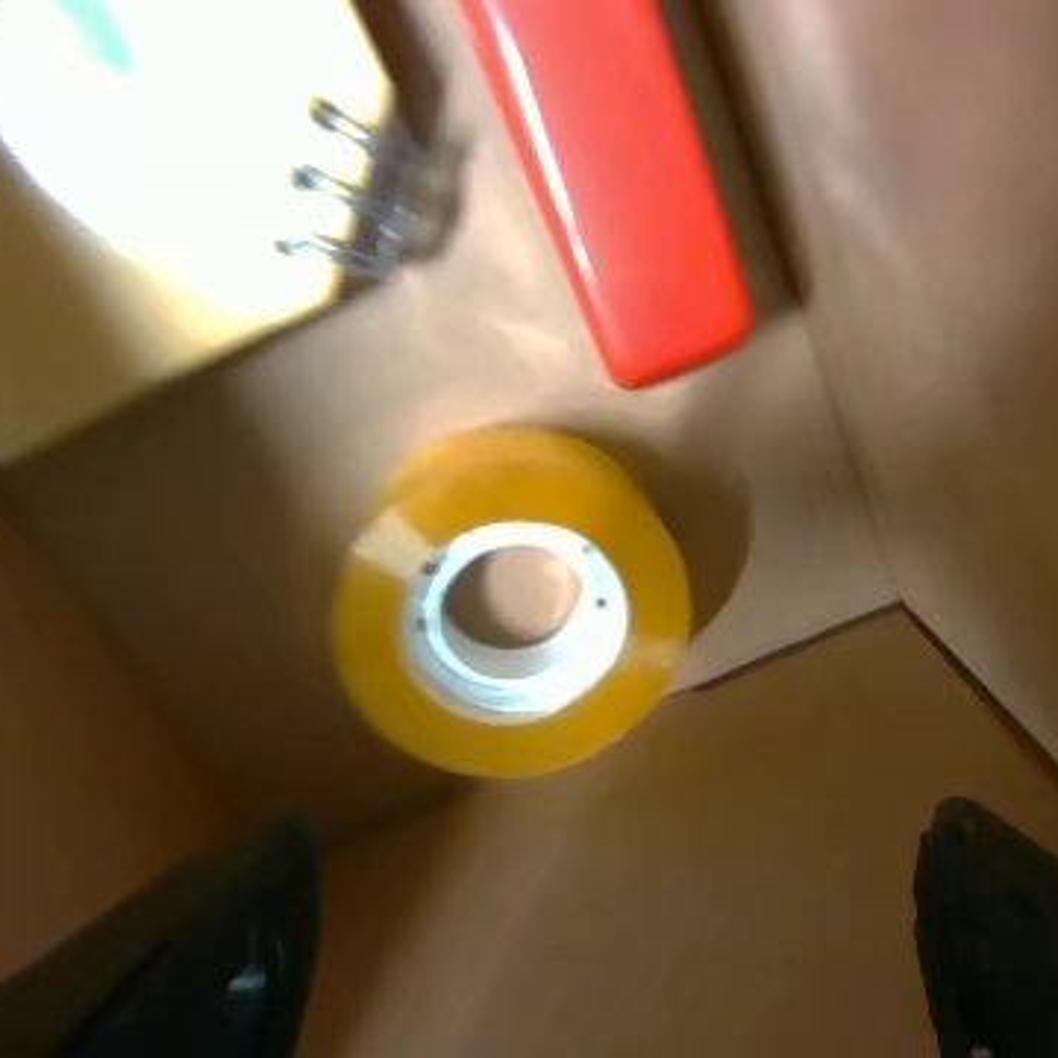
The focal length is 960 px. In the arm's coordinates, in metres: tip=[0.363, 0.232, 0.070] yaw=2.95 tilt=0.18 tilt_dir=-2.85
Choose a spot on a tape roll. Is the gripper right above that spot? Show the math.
Tape roll: at (492, 709)
Going straight down, the gripper lands at: (539, 581)
Gap right in the image ≈ -0.009 m
Gap up in the image ≈ -0.017 m
Image right, in the arm's axes = (cos(yaw), sin(yaw)) = (cos(2.95), sin(2.95)) = (-0.982, 0.190)
Image up, in the arm's axes = (-sin(yaw), cos(yaw)) = (-0.190, -0.982)
Move = gap right × image right + gap up × image up = -0.009 × (-0.982, 0.190) + (-0.017) × (-0.190, -0.982) = (0.012, 0.015) m
Goal = tip + move = (0.363, 0.232) + (0.012, 0.015) = (0.375, 0.247) m
Distance to move = √(0.012² + 0.015²) = 0.019 m
Lined up (within 0.02 m)? 0.019 < 0.02, so yes
